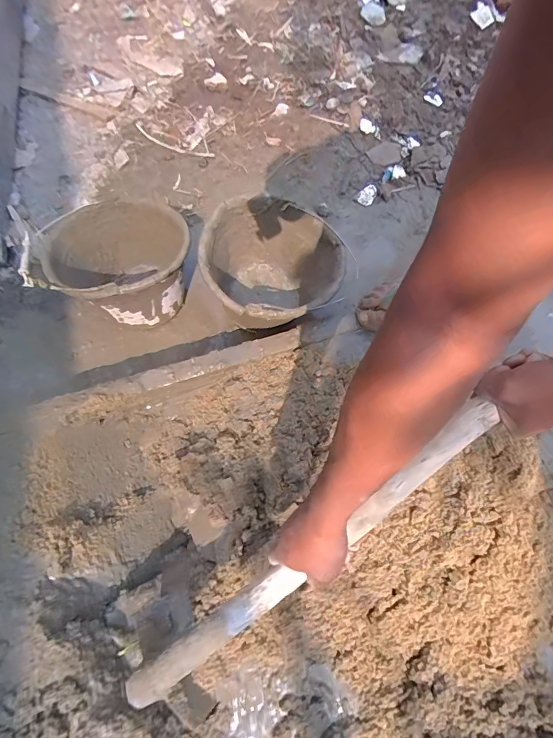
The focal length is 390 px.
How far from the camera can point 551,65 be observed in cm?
18.8

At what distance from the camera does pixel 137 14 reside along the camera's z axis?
1346 millimetres

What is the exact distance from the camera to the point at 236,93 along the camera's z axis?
4.105ft

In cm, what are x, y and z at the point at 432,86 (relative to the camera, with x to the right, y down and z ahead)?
(51.6, -93.3, 128.0)

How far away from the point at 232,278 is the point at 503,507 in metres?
0.753

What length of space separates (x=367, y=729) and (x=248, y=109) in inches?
60.01

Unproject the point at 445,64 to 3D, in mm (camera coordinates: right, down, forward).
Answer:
(579, -1044, 1327)

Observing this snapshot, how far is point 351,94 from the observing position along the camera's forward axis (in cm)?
127.3

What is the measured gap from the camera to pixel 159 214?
923 millimetres

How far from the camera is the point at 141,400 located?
797mm

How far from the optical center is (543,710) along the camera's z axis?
22.97 inches

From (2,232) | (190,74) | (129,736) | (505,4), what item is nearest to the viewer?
(129,736)

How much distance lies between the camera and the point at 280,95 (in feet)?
4.102

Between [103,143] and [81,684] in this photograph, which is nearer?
[81,684]

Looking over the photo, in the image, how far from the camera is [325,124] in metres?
1.230

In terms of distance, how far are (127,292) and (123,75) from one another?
0.904 meters

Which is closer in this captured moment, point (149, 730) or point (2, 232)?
point (149, 730)

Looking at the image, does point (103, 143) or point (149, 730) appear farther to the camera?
point (103, 143)

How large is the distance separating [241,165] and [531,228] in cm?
109.0

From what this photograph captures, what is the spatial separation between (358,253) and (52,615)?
3.451ft

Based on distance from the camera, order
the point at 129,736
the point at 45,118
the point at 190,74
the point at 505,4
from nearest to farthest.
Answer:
the point at 129,736
the point at 45,118
the point at 190,74
the point at 505,4

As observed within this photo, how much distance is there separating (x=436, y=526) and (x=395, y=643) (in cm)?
18.7

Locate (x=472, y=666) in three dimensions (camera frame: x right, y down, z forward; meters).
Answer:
(0.308, 0.467, 0.609)
